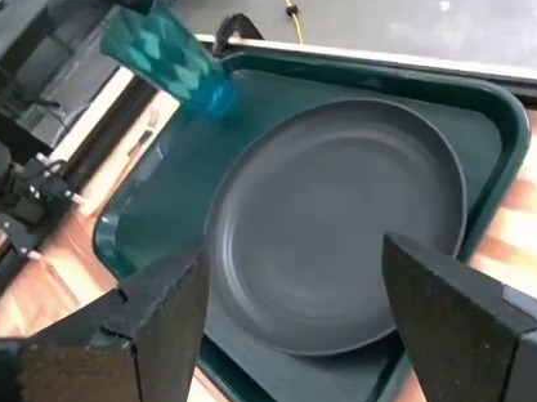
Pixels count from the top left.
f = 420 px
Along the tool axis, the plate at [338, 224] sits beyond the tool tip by 0.261 meters.
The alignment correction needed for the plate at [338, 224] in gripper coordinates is 0.060 meters right and 0.124 meters down.
